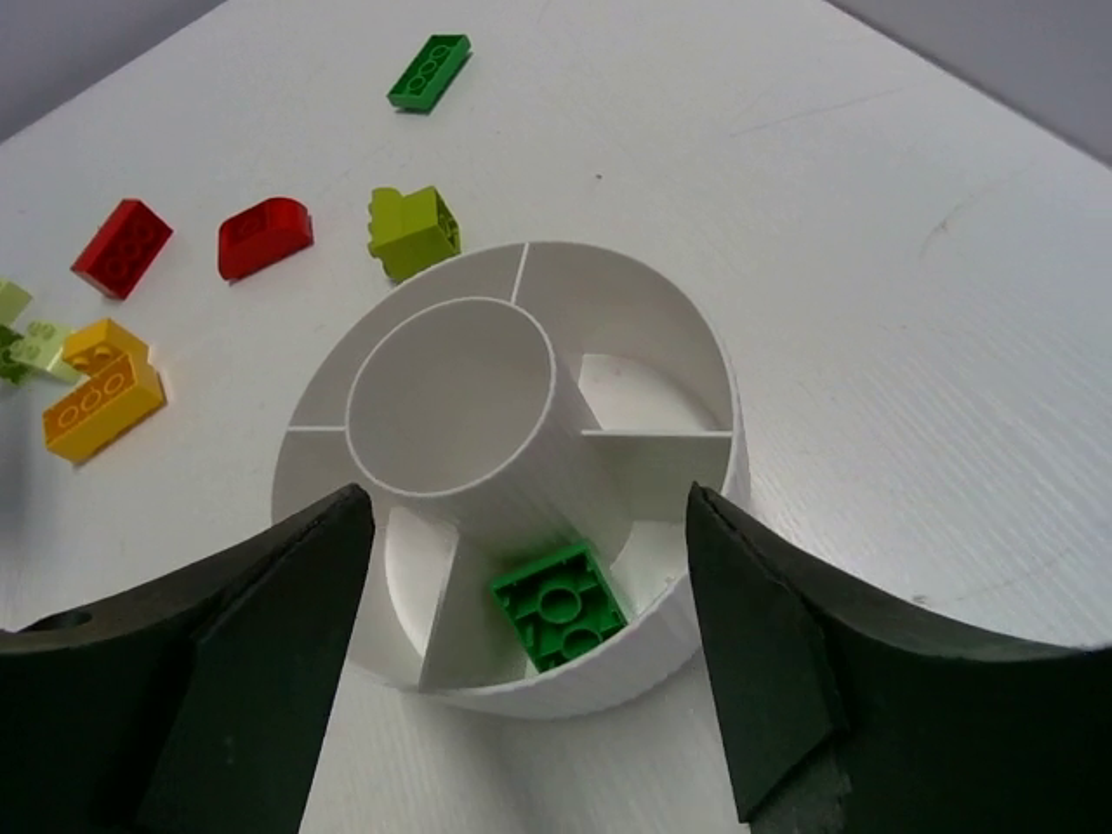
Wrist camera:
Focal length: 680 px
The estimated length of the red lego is 66 millimeters.
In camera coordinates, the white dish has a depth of 177 millimeters.
